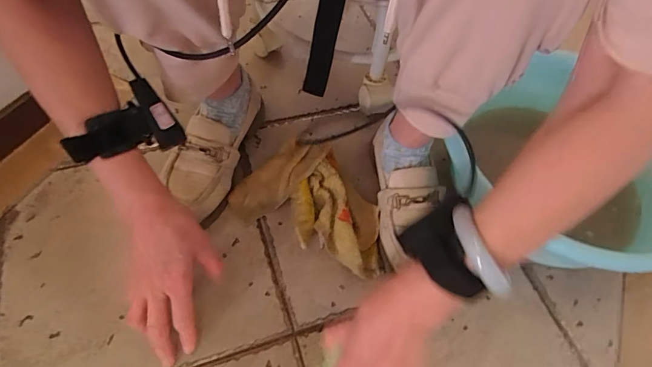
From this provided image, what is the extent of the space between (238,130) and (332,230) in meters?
0.175

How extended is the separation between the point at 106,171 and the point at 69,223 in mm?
202

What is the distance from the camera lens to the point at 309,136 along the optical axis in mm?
608

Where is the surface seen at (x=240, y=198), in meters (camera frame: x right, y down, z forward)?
(-0.111, 0.020, 0.523)

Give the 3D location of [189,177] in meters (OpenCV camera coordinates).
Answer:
(-0.168, -0.007, 0.497)

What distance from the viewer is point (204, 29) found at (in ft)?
1.126

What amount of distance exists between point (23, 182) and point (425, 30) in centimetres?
55.2

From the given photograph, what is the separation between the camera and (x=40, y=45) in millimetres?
309

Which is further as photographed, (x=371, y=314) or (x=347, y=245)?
(x=347, y=245)

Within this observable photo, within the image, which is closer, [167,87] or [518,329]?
[167,87]

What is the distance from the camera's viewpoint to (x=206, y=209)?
1.636 feet

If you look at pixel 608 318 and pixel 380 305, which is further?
pixel 608 318

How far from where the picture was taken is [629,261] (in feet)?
1.485

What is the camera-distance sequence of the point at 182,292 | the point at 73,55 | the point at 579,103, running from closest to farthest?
the point at 579,103 < the point at 73,55 < the point at 182,292

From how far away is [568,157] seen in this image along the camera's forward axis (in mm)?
251

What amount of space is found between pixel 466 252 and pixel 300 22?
60.7 cm

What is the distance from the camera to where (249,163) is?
56.6cm

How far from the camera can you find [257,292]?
47.1 cm

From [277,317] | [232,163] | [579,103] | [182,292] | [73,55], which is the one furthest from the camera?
[232,163]

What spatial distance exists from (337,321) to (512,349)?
203 millimetres

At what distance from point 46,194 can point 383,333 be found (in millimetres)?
461

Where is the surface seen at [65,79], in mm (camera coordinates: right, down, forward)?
(-211, -84, 326)

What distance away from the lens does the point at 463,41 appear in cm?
27.1
